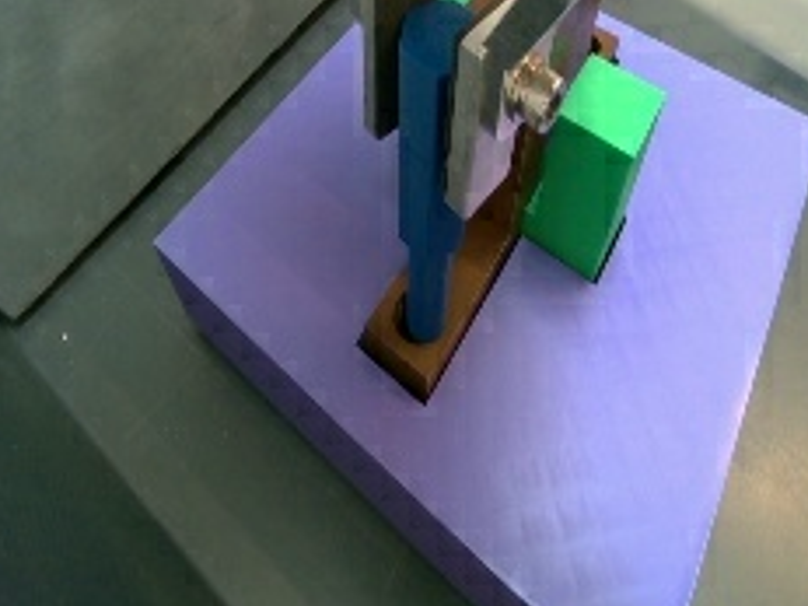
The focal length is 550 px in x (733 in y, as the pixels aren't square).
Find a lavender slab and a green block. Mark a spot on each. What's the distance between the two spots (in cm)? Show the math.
Lavender slab: at (564, 471), depth ≈ 19.3 cm
Green block: at (599, 138), depth ≈ 19.0 cm
Difference in the image plane ≈ 8.8 cm
Depth difference = 19.3 − 19.0 = 0.3 cm
Distance = √(difference in the image plane² + depth difference²) = √(8.8² + 0.3²) = 8.8 cm
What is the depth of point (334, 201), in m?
0.252
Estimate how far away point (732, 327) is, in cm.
21.7
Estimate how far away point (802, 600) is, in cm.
22.1
